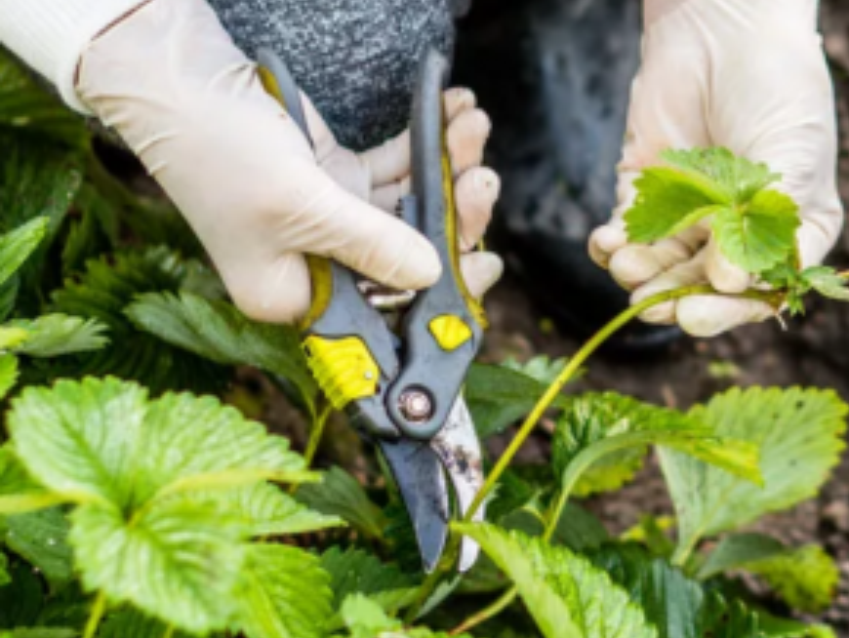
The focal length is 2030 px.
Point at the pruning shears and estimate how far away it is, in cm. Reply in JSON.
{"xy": [411, 346], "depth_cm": 80.1}
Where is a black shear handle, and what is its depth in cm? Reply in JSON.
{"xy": [449, 297], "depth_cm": 81.6}
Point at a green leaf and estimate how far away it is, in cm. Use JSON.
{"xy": [133, 440], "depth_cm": 62.0}
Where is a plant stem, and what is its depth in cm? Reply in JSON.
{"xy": [543, 411], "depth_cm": 78.4}
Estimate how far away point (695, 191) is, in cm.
72.2
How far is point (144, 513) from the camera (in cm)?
60.5
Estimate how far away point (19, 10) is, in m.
0.801
